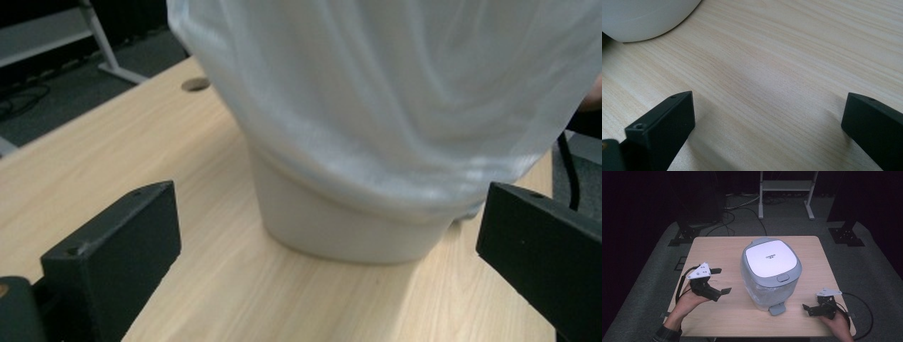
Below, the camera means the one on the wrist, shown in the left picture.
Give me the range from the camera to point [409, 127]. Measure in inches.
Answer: ~6.4 in
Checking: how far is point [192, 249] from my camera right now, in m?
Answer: ~0.288 m
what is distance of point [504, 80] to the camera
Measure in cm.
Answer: ~15.2 cm
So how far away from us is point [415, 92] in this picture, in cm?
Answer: ~15.3 cm
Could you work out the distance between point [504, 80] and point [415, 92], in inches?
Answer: ~1.8 in
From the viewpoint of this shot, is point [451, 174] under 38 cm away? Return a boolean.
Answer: true
